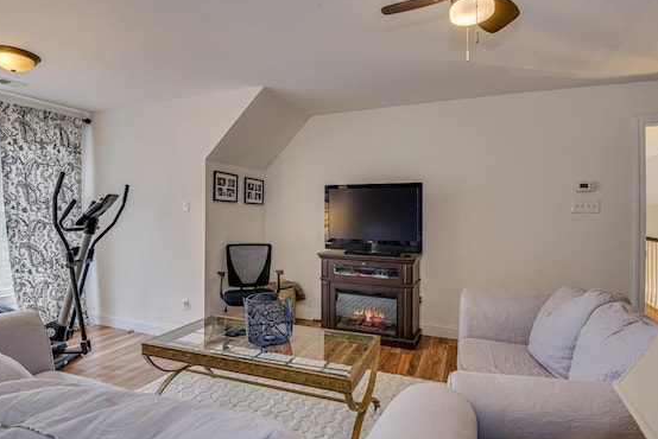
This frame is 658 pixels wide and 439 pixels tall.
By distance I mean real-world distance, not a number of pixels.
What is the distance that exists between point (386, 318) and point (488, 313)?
1.36 metres

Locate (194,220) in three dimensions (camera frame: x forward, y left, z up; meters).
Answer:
(3.55, 1.34, 0.00)

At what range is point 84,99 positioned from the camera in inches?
139

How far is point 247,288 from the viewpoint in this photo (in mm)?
3781

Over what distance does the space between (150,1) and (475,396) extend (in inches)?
92.7

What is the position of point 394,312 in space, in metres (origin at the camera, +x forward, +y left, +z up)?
(3.54, -0.64, -0.90)

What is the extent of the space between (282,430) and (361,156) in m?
3.58

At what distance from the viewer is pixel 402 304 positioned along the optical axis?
3.39m

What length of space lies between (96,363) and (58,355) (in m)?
0.29

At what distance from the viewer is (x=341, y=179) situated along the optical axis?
161 inches

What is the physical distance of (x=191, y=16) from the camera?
2021 millimetres

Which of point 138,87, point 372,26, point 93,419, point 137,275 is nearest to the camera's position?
point 93,419

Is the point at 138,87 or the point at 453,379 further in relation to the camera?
the point at 138,87

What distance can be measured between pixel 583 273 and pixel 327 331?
247 cm

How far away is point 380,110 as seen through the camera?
389 cm

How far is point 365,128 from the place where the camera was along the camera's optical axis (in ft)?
13.0

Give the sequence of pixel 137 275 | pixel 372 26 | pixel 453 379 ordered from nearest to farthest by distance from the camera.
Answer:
1. pixel 453 379
2. pixel 372 26
3. pixel 137 275

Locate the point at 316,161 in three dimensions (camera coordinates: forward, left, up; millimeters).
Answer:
(4187, 148, 677)

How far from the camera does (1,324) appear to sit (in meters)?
1.72

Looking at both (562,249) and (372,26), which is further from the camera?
(562,249)

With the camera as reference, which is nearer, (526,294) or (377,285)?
(526,294)

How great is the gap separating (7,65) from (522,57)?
364 cm

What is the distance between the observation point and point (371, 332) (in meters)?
3.57
